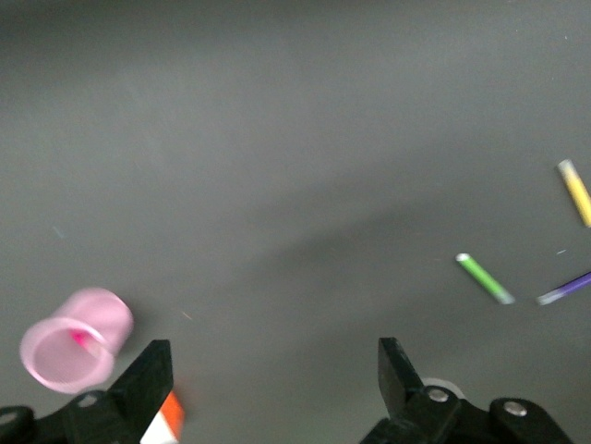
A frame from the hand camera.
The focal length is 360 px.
more distant: the surface at (226,347) or the surface at (227,52):
The surface at (226,347)
depth at the surface at (232,283):
52.9 cm
the surface at (28,191) depth (from camera):
45.7 cm
